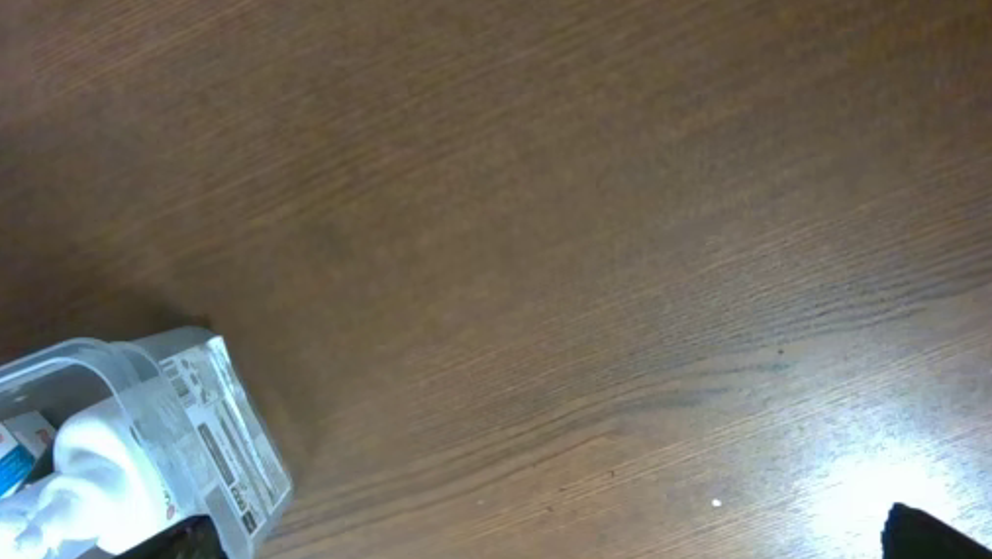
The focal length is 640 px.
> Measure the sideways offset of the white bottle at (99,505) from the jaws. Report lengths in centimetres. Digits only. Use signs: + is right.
-16.7
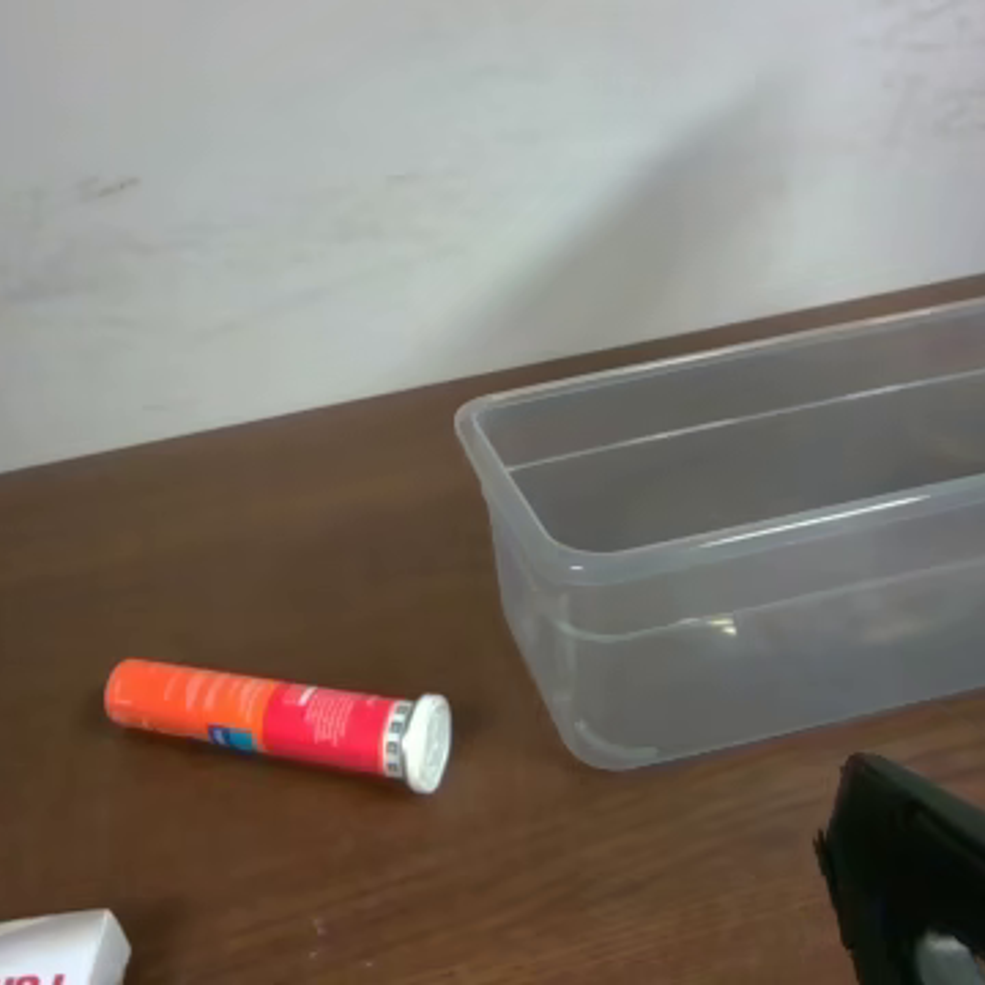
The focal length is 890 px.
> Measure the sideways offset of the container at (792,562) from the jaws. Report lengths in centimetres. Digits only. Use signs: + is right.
+11.7
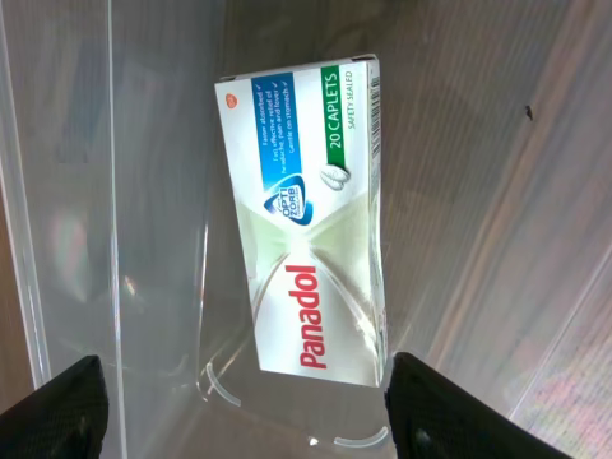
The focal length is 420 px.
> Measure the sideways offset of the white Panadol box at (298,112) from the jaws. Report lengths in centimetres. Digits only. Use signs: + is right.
+1.6
